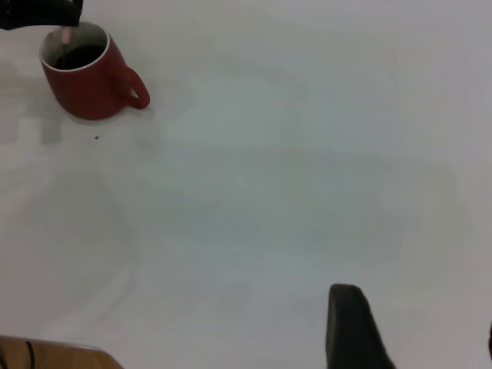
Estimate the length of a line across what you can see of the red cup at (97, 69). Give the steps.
Actual size: about 8.0 cm
Opposite edges: (53, 92), (122, 57)
Size in the image = sqrt((122 - 53)^2 + (92 - 57)^2) = 77 px
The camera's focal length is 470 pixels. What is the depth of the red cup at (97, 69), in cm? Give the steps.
Depth = focal length * actual size / size in the image = 470 * 8.0 / 77 = 48.8 cm
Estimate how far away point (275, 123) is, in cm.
52.1
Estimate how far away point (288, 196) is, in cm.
47.6
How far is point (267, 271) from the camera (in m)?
0.438
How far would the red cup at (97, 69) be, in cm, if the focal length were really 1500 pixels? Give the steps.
Depth = focal length * actual size / size in the image = 1500 * 8.0 / 77 = 155.8 cm
